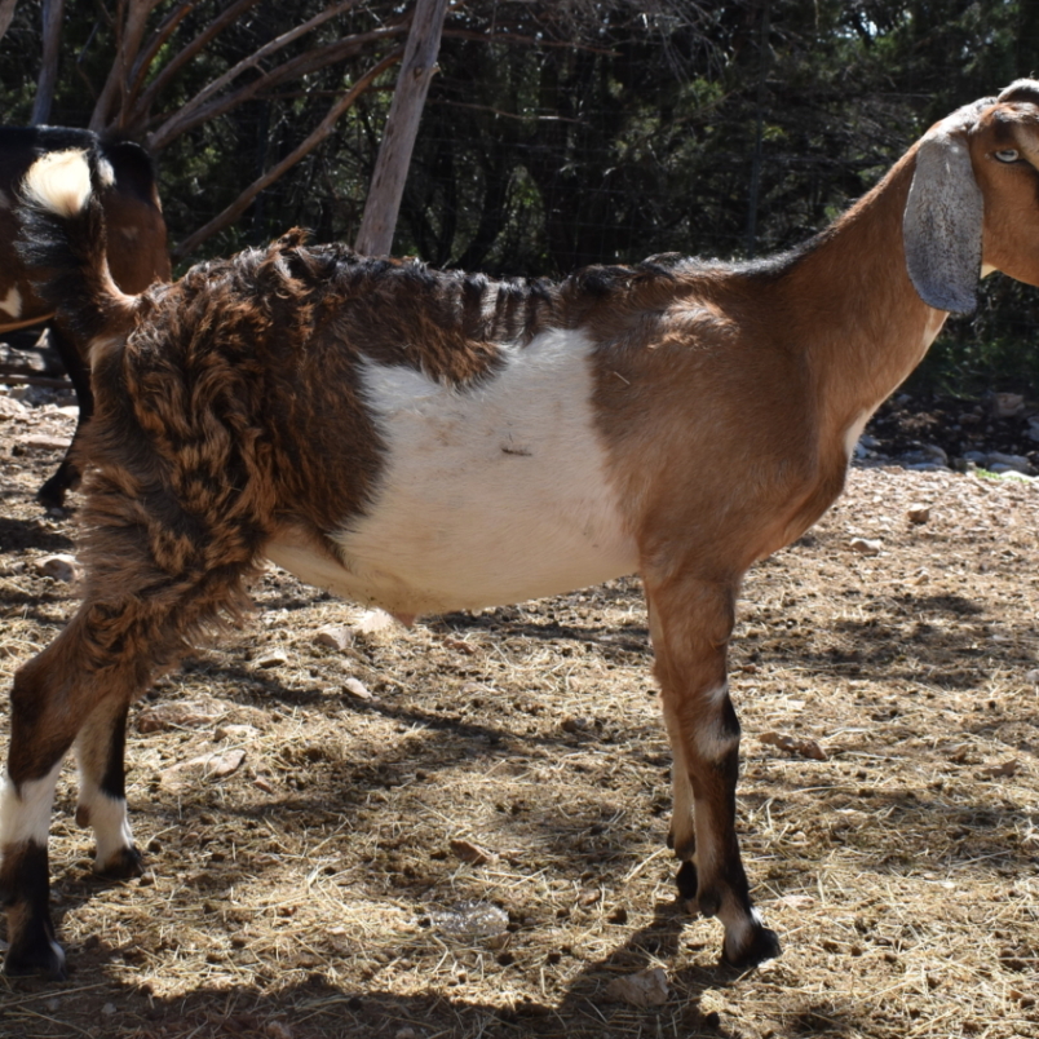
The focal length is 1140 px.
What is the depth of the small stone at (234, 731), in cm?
399.0
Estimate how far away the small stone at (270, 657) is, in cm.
458.6
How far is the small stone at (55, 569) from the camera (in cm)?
531.2
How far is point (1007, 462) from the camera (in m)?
9.344
